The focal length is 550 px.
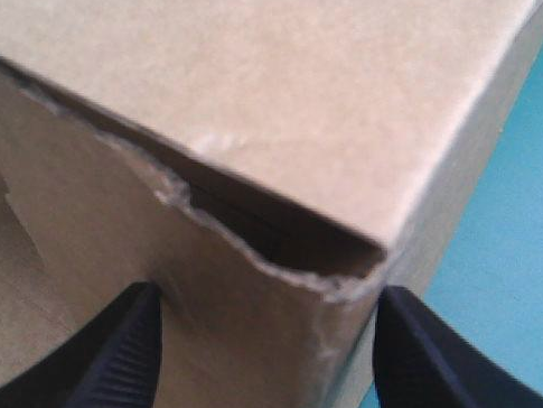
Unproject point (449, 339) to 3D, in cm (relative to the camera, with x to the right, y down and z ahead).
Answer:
(3.0, 2.3, 9.6)

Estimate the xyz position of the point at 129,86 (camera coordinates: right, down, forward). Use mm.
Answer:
(-24, -20, 91)

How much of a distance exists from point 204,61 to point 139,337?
0.051 m

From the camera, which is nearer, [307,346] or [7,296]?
[307,346]

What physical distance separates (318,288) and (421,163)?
0.081 feet

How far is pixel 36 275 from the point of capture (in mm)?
283

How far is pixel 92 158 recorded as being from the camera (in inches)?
4.07

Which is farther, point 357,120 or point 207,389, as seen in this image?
point 207,389

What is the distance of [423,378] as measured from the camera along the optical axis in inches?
3.67

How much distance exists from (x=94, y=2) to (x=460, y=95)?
0.068 metres

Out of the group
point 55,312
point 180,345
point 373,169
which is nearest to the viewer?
point 373,169

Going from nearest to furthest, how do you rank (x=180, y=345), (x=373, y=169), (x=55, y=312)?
(x=373, y=169) < (x=180, y=345) < (x=55, y=312)

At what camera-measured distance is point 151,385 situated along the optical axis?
11.4 centimetres

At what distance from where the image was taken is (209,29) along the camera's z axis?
99mm

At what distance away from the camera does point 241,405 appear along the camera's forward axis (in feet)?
0.485

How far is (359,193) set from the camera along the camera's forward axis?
81 mm

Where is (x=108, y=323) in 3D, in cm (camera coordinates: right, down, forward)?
(-2.9, 2.1, 9.8)

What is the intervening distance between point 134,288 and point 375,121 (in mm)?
60

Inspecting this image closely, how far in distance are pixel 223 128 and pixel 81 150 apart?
33mm

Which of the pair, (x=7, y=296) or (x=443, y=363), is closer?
(x=443, y=363)

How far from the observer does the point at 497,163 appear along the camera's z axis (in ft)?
0.927

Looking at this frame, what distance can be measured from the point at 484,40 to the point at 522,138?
210 millimetres

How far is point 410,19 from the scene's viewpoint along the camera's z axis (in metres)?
0.101
